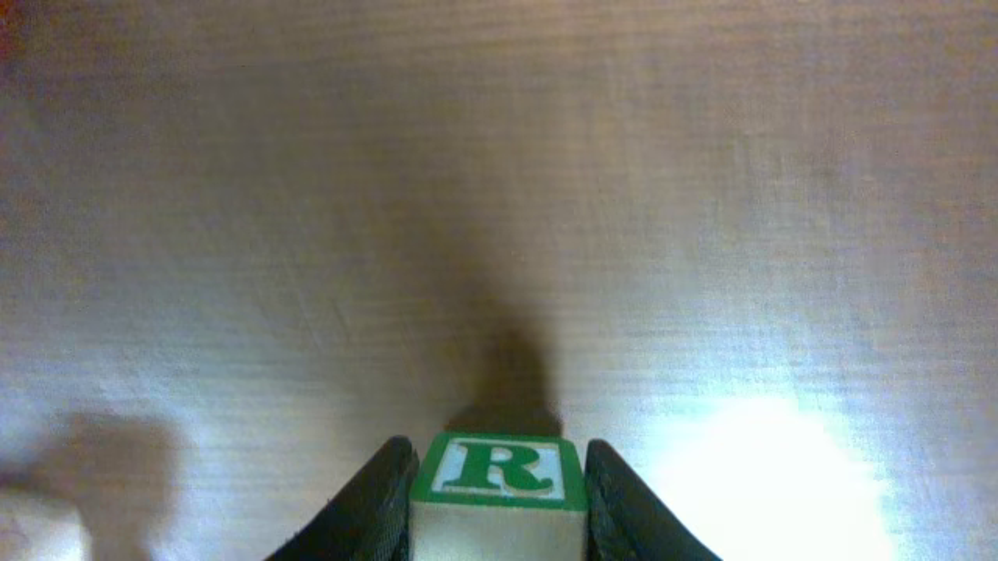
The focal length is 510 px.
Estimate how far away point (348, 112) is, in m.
0.098
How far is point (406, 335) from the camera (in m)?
0.108
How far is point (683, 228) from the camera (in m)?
0.102
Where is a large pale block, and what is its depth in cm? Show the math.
Location: (496, 497)
Edge pixels: (410, 497), (585, 497)
Span in pixels = 585 - 410 = 175 px
Actual span ≈ 2.7 cm
Depth = focal length × actual span / span in pixels = 510 × 2.7 / 175 = 7.9 cm
